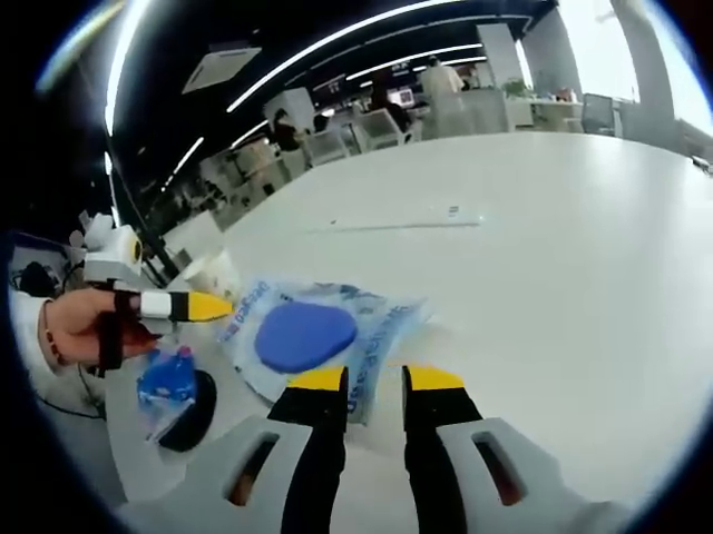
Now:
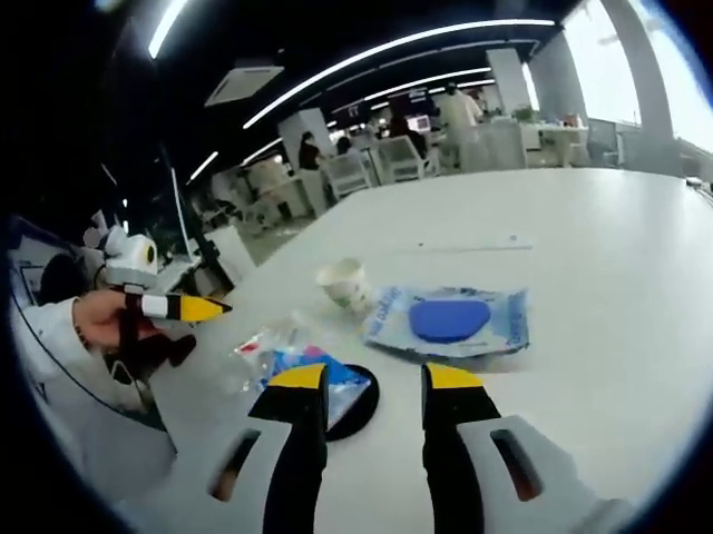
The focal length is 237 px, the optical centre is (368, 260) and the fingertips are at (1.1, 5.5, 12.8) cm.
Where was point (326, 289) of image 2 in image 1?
[189, 282]
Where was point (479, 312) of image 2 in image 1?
[341, 330]
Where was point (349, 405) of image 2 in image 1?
[178, 418]
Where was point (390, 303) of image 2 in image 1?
[253, 302]
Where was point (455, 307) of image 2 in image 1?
[314, 316]
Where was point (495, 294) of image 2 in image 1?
[381, 300]
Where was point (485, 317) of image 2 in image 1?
[345, 340]
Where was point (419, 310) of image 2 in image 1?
[276, 315]
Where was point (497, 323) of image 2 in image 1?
[359, 350]
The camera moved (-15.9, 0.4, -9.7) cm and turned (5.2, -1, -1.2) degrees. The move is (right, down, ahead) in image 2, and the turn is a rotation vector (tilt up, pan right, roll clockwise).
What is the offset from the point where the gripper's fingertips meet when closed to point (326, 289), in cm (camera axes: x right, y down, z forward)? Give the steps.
In image 1: (189, 282)
Lens distortion: too large to triangulate
Depth ≈ 32.9 cm
Right of the camera ≈ -5.9 cm
Down from the camera ≈ 4.2 cm
From the fingertips = (right, down, depth) − fingertips = (-5.9, 4.2, 32.9) − (1.1, 5.5, 12.8) = (-7.0, -1.3, 20.1) cm
Is that point where the fingertips would close? no
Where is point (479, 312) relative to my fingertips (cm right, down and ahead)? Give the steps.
In image 1: (341, 330)
Lens distortion: too large to triangulate
Depth ≈ 26.5 cm
Right of the camera ≈ 13.8 cm
Down from the camera ≈ 6.5 cm
From the fingertips = (right, down, depth) − fingertips = (13.8, 6.5, 26.5) − (1.1, 5.5, 12.8) = (12.7, 1.0, 13.7) cm
Is that point where the fingertips would close? no
